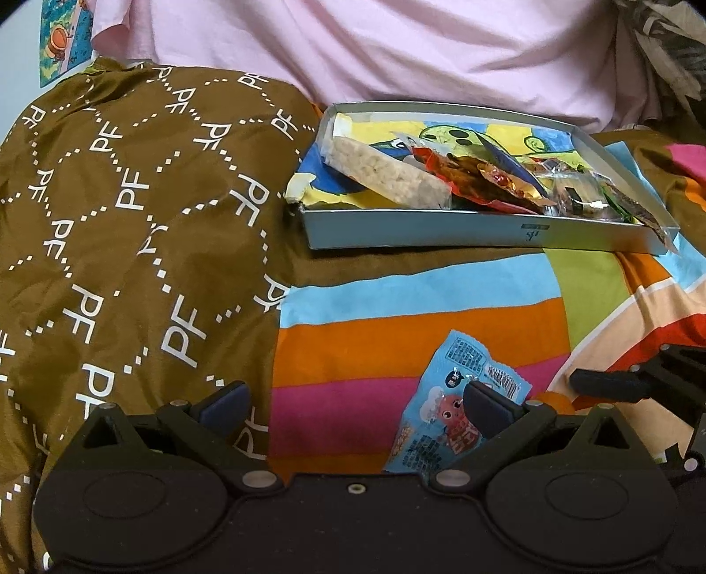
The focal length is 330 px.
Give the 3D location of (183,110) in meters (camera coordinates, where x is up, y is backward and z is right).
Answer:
(0.165, -0.216, -0.147)

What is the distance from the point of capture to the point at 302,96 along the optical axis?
0.293m

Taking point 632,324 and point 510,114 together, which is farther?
point 510,114

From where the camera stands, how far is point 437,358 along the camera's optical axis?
0.180m

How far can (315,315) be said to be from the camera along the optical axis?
211 mm

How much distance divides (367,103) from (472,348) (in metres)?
0.339

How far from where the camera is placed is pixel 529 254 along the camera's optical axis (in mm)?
225

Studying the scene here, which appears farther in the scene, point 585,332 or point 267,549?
point 585,332

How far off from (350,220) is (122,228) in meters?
0.164

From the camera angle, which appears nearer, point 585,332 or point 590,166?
point 585,332

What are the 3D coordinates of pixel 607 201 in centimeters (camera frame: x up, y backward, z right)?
(9.0, -21.5, 21.8)

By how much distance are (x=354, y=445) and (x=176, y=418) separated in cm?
10.2

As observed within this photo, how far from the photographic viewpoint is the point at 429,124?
1.224 ft

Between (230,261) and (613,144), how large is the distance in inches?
18.70

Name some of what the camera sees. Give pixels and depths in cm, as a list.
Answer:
- light blue snack packet (446, 411): 16.0 cm
- grey shallow box (486, 234): 22.0 cm
- rice cracker bar (388, 170): 22.1 cm

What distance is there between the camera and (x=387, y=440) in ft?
0.527

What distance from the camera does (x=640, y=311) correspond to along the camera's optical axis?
0.196 metres

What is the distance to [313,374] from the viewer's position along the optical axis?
18.4 centimetres
